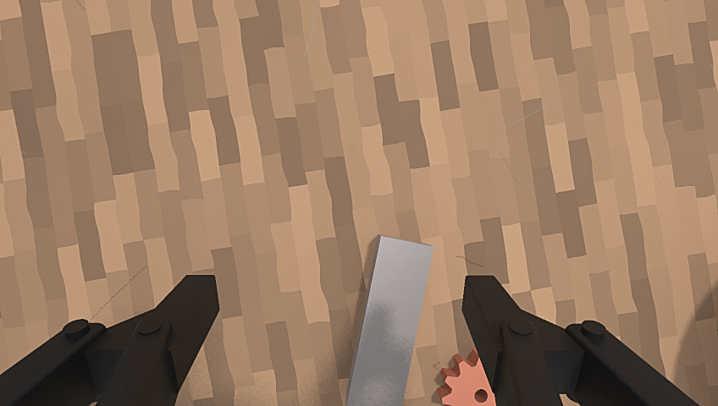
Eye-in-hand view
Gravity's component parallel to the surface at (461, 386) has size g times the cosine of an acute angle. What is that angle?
90°.
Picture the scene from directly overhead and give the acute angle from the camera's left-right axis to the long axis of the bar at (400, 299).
78°.
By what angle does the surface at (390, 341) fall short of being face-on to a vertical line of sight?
0°.
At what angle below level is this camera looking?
88°.
